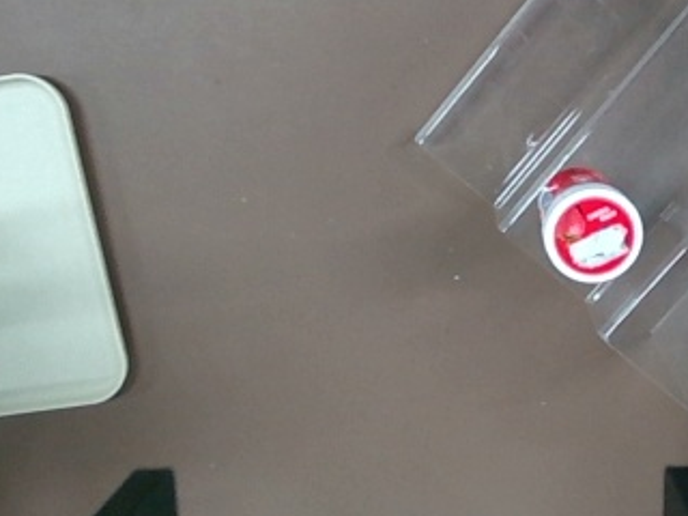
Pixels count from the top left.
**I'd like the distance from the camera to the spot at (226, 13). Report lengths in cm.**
I'd say 61.1 centimetres.

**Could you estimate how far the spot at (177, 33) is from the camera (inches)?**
24.5 inches, roughly.

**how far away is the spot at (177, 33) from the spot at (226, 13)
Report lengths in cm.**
About 3.9 centimetres.

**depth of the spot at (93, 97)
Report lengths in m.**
Maybe 0.646 metres.

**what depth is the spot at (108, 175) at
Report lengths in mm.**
Maybe 660 millimetres.

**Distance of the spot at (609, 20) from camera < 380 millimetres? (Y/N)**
N

